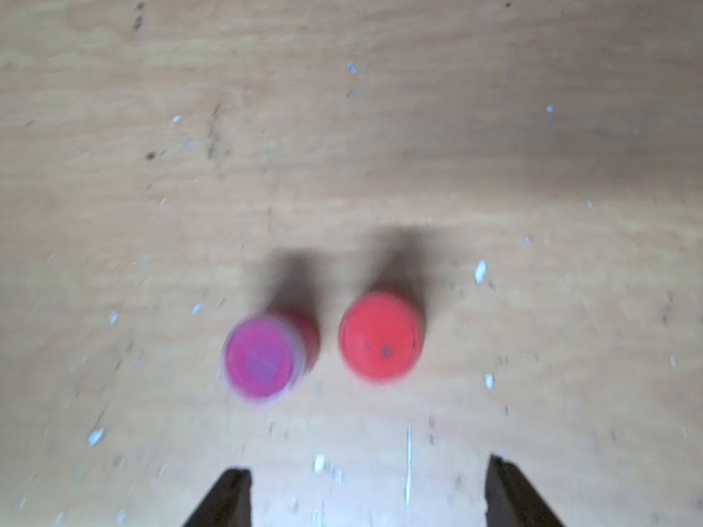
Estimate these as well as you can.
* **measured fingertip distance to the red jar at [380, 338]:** 7.8 cm
